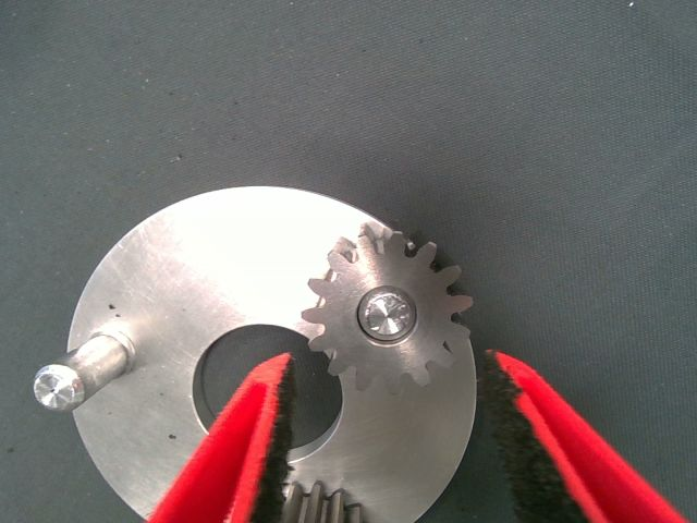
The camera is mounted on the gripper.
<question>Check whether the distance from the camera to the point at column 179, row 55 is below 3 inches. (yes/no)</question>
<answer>no</answer>
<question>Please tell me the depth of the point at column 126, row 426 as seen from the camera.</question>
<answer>Roughly 5.8 inches from the viewpoint.</answer>
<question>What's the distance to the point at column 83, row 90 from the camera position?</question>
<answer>The depth is 5.3 inches.</answer>
